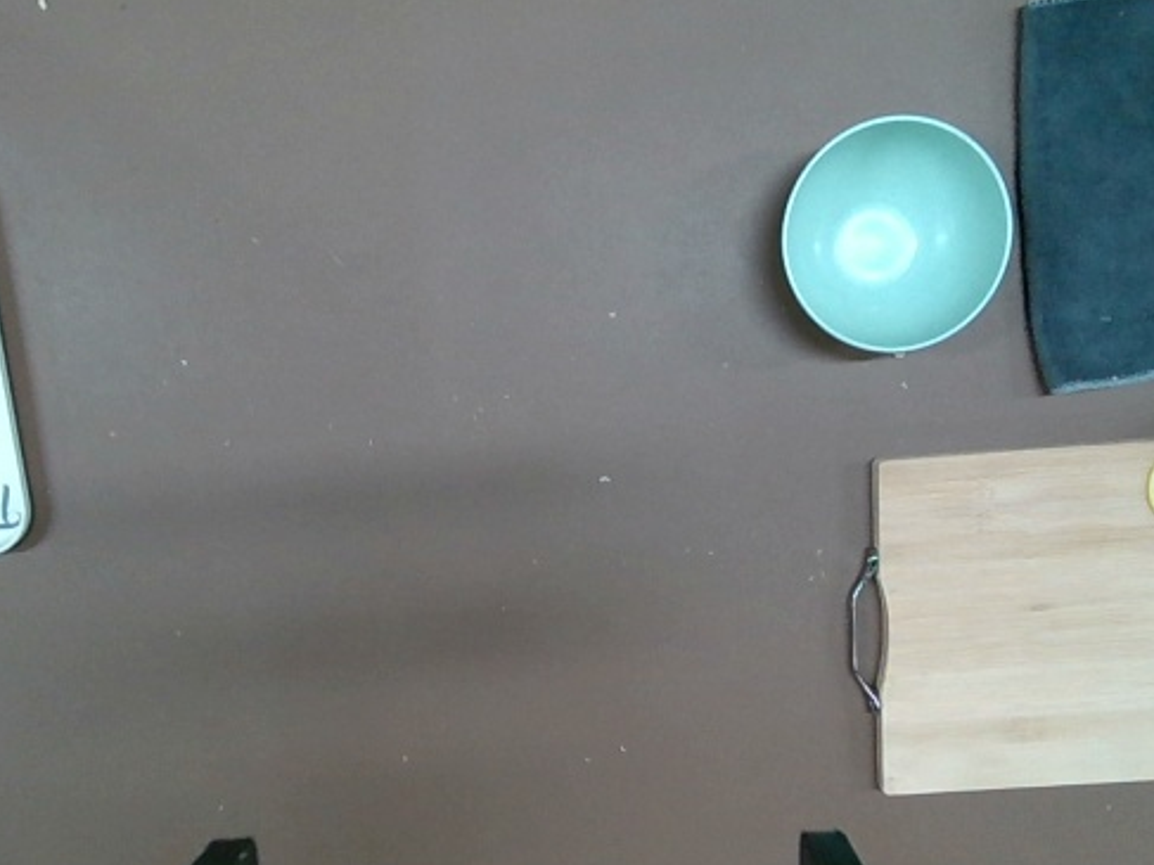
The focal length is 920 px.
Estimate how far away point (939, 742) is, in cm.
63.1
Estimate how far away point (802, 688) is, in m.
0.637
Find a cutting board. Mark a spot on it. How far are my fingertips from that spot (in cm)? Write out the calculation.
Where the fingertips would meet: pixel (532, 849), depth: about 16.4 cm
Cutting board: pixel (1065, 629), depth: about 61.3 cm
Forward = object depth - fingertip depth = 61.3 - 16.4 = 44.9 cm
Right of the fingertips: about 32.8 cm
Down from the fingertips: about 1.7 cm
Straight-line distance = sqrt(forward^2 + right^2 + down^2) = sqrt(44.9^2 + 32.8^2 + 1.7^2) = 55.6 cm
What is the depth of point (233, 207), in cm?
59.4
